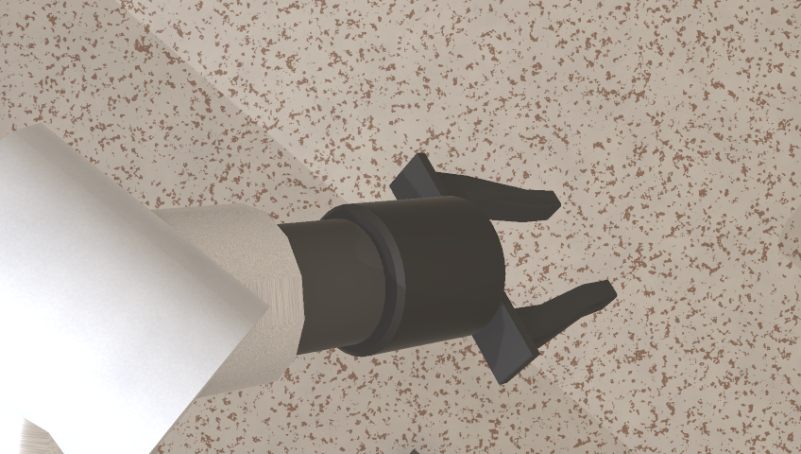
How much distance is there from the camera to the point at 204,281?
0.359 metres

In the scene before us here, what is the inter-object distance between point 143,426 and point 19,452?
0.127 ft

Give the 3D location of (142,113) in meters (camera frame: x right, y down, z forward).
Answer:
(-0.328, -0.145, 1.464)

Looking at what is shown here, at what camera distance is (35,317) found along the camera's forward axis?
0.334 metres

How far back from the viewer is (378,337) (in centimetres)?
44.8

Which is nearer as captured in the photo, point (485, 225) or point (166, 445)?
point (485, 225)

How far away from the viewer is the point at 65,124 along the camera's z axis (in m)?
1.465

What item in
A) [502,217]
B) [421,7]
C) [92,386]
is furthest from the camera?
[421,7]

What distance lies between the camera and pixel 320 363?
1.480 metres

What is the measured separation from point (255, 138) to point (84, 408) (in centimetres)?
114.7

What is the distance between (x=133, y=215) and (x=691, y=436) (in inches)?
49.01

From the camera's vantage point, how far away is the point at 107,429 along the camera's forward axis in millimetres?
336

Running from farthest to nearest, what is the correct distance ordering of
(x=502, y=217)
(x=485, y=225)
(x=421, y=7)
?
1. (x=421, y=7)
2. (x=502, y=217)
3. (x=485, y=225)

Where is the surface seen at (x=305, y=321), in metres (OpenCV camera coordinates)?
(-0.034, 0.034, 0.414)

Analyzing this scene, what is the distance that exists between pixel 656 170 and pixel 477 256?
1.052m

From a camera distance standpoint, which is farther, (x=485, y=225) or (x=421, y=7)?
(x=421, y=7)

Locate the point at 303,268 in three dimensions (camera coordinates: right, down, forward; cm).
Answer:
(-3.5, 1.5, 41.4)

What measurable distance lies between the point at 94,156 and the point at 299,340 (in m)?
1.114

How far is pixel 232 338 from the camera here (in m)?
0.351

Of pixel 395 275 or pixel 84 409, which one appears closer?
pixel 84 409

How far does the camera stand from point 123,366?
1.100ft

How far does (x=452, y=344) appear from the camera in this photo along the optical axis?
1.480 m

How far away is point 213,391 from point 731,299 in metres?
1.190
